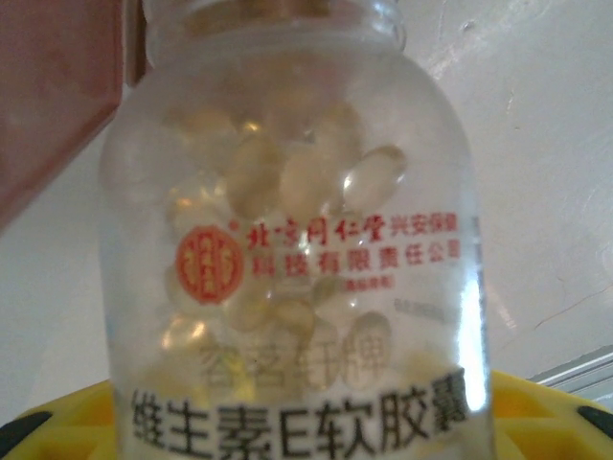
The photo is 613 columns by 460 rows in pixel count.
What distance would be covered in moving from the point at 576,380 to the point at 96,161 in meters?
0.313

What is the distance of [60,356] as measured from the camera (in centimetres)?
14.9

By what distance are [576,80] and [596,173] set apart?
41 mm

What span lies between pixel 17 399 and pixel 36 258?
0.310ft

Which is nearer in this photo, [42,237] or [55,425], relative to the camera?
[55,425]

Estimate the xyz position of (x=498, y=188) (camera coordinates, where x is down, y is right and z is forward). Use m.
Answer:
(-0.014, 0.063, 0.123)

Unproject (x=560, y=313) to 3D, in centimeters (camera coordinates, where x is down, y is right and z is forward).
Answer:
(4.2, 12.7, 18.7)

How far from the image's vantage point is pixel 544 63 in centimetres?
9.6

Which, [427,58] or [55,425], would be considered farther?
[427,58]

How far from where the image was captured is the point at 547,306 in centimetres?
18.0

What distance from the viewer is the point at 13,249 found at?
0.362 ft

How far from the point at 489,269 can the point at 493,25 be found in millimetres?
96

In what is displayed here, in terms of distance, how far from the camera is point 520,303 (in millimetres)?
175

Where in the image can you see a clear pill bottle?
(297, 240)

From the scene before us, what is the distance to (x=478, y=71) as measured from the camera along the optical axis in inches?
3.75

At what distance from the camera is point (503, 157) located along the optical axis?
11.5 cm

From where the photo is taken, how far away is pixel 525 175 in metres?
0.121

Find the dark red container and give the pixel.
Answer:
[48, 96]

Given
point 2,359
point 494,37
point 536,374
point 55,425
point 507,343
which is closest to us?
point 55,425
